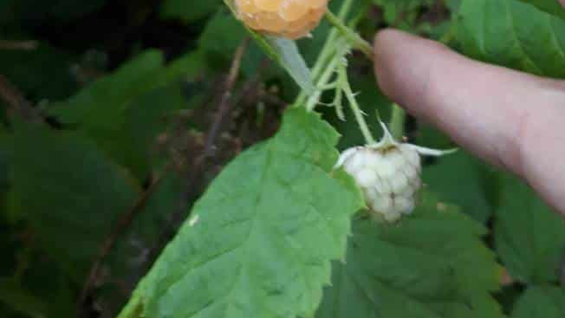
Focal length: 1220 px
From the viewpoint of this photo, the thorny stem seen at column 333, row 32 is 239mm away.
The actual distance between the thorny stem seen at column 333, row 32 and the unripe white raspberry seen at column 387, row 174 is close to 37mm.
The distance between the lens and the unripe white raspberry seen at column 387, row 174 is 213mm.
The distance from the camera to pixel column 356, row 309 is 249mm.
